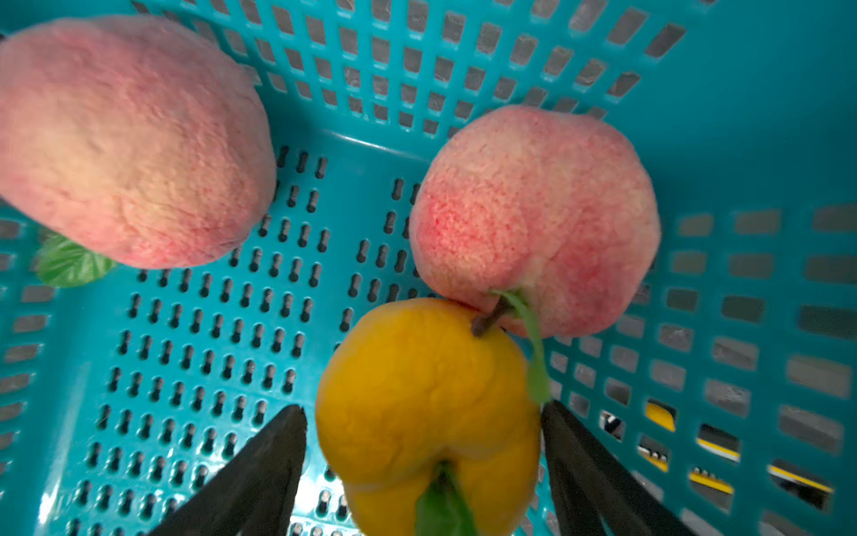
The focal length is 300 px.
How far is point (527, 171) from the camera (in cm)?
7.7
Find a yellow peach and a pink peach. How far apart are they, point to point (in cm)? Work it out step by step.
Yellow peach: at (426, 395), depth ~ 7.7 cm
Pink peach: at (534, 218), depth ~ 7.6 cm
Gap across the image ~ 5.0 cm
Depth gap = 7.7 - 7.6 = 0.1 cm
Total distance = sqrt(gap across the image**2 + depth gap**2) = sqrt(5.0**2 + 0.1**2) = 5.0 cm
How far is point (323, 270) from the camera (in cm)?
13.9
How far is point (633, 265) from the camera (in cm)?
8.1
